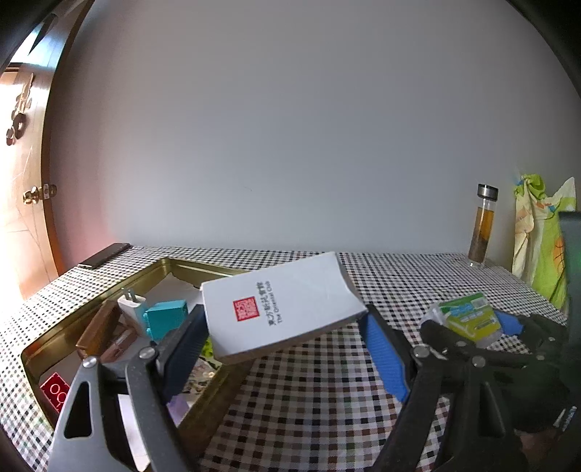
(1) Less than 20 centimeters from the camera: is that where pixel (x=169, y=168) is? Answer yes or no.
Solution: no
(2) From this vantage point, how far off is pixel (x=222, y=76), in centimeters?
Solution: about 39.7 centimeters
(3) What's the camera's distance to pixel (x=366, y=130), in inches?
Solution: about 16.7 inches
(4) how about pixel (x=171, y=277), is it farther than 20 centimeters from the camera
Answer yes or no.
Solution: yes
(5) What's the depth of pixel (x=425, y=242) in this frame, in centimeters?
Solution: about 49.7 centimeters
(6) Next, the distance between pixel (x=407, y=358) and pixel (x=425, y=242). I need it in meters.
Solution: about 0.541 meters
